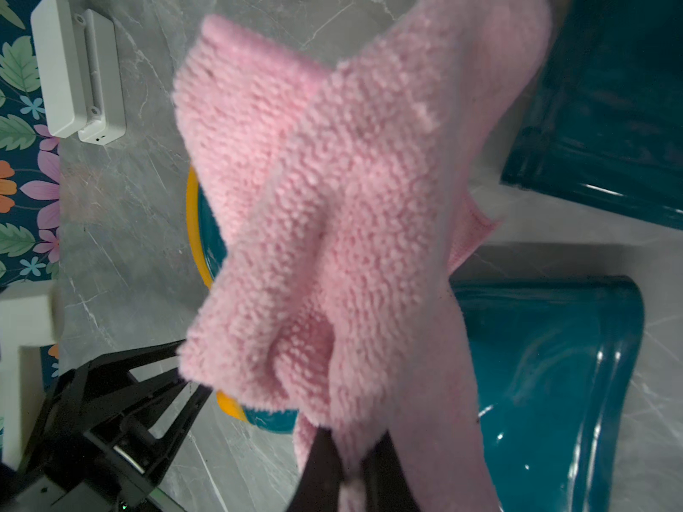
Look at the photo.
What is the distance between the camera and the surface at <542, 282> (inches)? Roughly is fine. 7 inches
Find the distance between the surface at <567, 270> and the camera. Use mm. 183 millimetres
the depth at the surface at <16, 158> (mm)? 455 millimetres
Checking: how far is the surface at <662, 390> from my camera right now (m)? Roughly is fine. 0.17 metres
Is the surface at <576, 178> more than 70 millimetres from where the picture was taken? Yes
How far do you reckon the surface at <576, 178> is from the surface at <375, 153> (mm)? 156 millimetres
